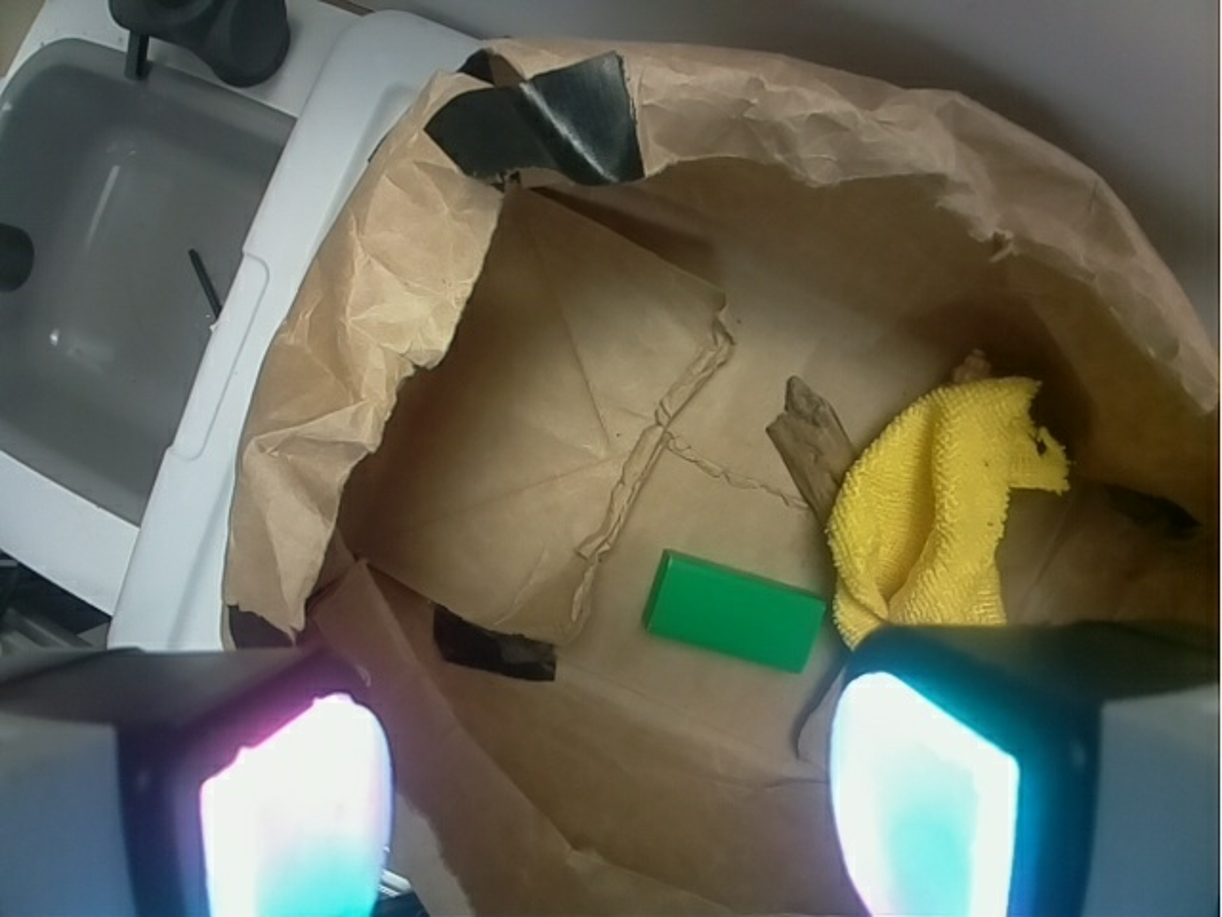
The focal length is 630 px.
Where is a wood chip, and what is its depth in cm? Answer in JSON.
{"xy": [812, 440], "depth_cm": 22.4}
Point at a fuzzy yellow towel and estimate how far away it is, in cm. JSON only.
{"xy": [940, 503], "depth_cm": 19.6}
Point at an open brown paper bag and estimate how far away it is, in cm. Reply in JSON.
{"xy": [571, 383], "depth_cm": 23.4}
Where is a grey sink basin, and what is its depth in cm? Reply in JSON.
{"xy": [113, 270], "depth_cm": 31.9}
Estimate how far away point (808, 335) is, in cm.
22.9
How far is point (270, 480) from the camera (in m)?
0.12
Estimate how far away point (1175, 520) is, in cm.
17.3
